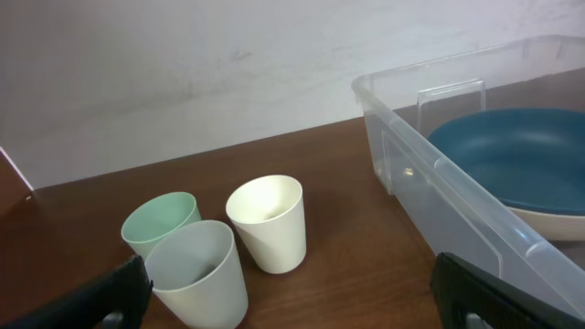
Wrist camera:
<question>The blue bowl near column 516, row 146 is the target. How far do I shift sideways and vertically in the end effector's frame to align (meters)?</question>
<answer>0.287 m right, then 0.073 m down</answer>
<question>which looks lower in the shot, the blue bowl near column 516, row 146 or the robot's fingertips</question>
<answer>the robot's fingertips</answer>
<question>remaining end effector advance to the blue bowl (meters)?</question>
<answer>0.280 m</answer>
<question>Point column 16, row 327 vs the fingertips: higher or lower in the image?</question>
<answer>lower</answer>
